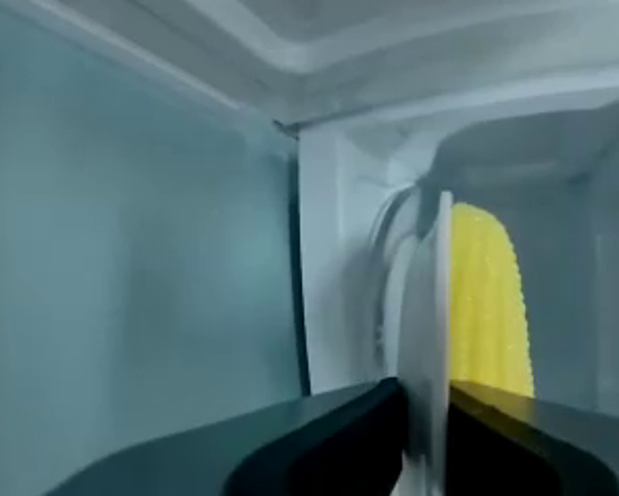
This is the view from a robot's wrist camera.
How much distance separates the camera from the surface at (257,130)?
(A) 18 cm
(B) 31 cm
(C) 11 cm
(A) 18 cm
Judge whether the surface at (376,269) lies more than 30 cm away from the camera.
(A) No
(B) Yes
(A) No
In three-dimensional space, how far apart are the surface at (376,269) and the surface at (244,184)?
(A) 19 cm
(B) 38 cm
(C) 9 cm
(C) 9 cm
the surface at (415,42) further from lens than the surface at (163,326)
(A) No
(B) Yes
(A) No
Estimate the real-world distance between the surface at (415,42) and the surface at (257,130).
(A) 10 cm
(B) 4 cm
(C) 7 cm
(A) 10 cm
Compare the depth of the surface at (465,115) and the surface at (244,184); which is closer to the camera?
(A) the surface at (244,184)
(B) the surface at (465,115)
(B) the surface at (465,115)
